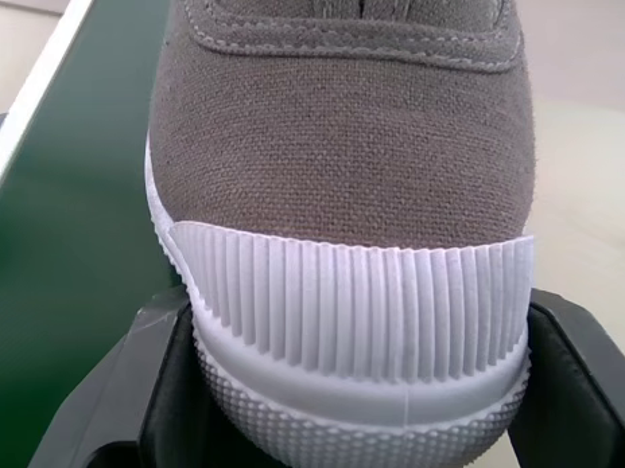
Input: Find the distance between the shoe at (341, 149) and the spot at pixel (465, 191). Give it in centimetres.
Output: Approx. 1.8 cm.
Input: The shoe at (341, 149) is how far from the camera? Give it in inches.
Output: Approx. 2.8 in.
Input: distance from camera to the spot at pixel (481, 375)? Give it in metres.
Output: Approx. 0.069 m.
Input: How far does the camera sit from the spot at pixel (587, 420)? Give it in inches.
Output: Approx. 2.5 in.
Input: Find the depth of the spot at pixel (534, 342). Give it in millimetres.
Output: Approx. 78 mm.
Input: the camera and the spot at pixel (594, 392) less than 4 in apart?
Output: Yes.
